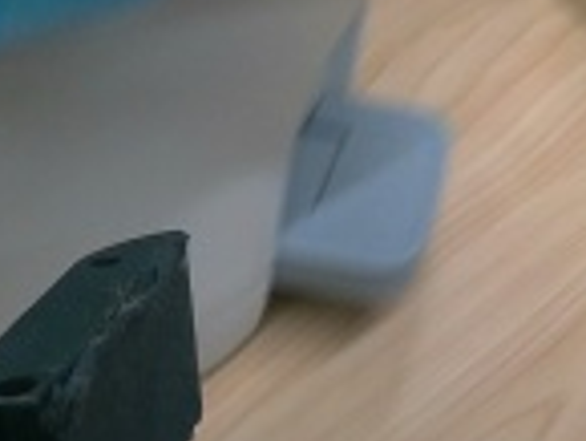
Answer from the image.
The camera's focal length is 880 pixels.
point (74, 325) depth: 87 millimetres.
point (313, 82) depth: 173 millimetres.
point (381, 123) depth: 242 millimetres.
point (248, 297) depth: 202 millimetres.
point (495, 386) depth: 216 millimetres.
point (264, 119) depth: 167 millimetres.
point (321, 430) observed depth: 202 millimetres.
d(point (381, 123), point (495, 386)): 78 millimetres.
